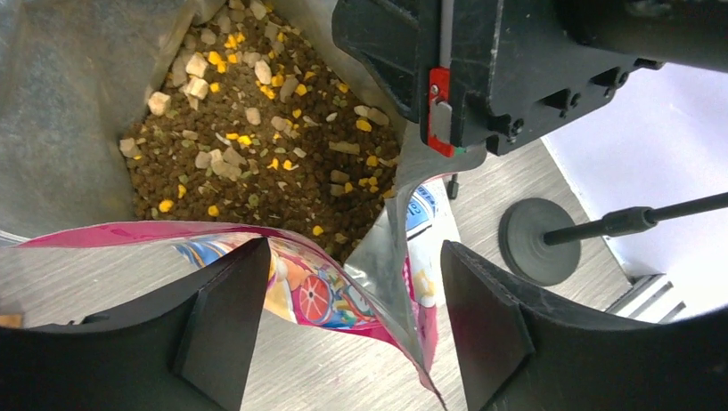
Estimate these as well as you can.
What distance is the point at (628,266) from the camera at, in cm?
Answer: 52.5 cm
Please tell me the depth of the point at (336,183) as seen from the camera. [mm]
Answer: 303 mm
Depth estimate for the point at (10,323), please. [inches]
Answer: 12.6 in
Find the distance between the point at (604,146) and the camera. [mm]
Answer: 486 mm
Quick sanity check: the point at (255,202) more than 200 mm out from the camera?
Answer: yes
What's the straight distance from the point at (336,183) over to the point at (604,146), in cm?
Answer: 37.9 cm
